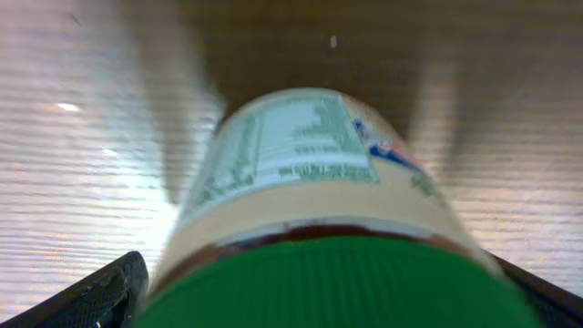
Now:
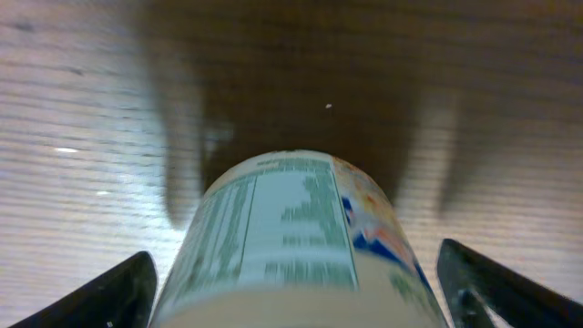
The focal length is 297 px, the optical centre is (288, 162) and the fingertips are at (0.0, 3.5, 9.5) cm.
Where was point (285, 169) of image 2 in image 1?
[293, 102]
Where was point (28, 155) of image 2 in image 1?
[29, 114]
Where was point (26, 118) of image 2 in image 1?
[23, 72]
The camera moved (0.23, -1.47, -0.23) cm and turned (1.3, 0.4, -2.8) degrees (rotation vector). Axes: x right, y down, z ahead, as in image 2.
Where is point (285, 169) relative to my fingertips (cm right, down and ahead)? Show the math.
Match in image 1: (293, 102)
Lens distortion: small
Corrected for the turn = (293, 102) rotated by (-1.3, -0.4, 2.8) degrees = (294, 109)
Disparity in y = 109 - 169 = -60 px
Pixels from centre = 109 - 162 = -53 px
Depth = (focal length * move down - pixels from centre * move ahead) / disparity = (297 * (-1.47) - (-53) * (-0.23)) / (-60) = (-436.59 - 12.19) / (-60) = -448.78 / (-60) = 7.5 cm
Right of the camera = (x - centre x) * depth / focal length = (285 - 288) * 7.5 / 297 = -0.1 cm
Down from the camera = (y - centre y) * depth / focal length = (169 - 162) * 7.5 / 297 = 0.2 cm
From the fingertips = (right, down, depth) - fingertips = (-0.1, 0.2, 7.5) - (0.0, 3.5, 9.5) = (-0.1, -3.3, -2.0) cm
Is that point where the fingertips would close? no
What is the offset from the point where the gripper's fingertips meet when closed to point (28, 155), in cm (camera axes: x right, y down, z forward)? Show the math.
Match in image 1: (29, 114)
Lens distortion: small
Corrected for the turn = (29, 114) rotated by (-1.3, -0.4, 2.8) degrees = (29, 108)
Disparity in y = 108 - 155 = -47 px
Pixels from centre = 108 - 162 = -54 px
Depth = (focal length * move down - pixels from centre * move ahead) / disparity = (297 * (-1.47) - (-54) * (-0.23)) / (-47) = (-436.59 - 12.42) / (-47) = -449.01 / (-47) = 9.6 cm
Right of the camera = (x - centre x) * depth / focal length = (28 - 288) * 9.6 / 297 = -8.4 cm
Down from the camera = (y - centre y) * depth / focal length = (155 - 162) * 9.6 / 297 = -0.2 cm
From the fingertips = (right, down, depth) - fingertips = (-8.4, -0.2, 9.6) - (0.0, 3.5, 9.5) = (-8.4, -3.7, 0.1) cm
Is that point where the fingertips would close? no
